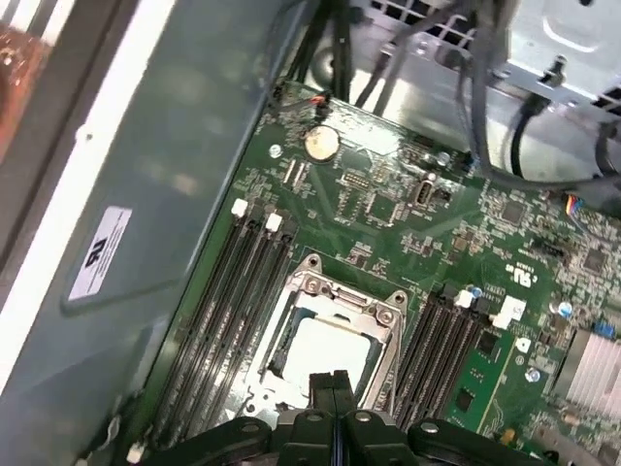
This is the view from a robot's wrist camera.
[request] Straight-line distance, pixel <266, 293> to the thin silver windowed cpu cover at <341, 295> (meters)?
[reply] 0.043 meters
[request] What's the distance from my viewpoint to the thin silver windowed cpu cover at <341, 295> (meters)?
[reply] 0.223 meters
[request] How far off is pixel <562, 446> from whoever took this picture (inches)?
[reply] 7.5 inches
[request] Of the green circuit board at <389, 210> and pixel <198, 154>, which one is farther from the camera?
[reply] the green circuit board at <389, 210>
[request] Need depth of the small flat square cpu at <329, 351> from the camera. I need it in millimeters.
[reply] 219 millimeters
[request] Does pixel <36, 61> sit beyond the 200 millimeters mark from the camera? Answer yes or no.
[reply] yes
